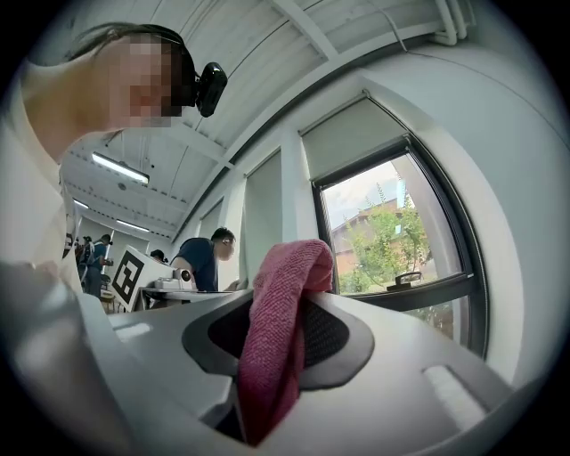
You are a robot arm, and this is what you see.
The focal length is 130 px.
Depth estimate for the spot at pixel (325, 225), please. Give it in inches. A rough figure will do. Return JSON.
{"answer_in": 32}
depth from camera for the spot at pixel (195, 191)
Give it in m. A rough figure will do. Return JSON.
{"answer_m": 2.43}
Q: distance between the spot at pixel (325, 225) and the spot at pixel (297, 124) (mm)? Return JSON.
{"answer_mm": 1046}
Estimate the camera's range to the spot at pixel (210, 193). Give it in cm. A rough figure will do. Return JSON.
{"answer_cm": 233}
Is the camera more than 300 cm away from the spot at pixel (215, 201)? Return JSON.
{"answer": false}
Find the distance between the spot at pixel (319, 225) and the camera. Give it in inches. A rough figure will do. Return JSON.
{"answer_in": 33}
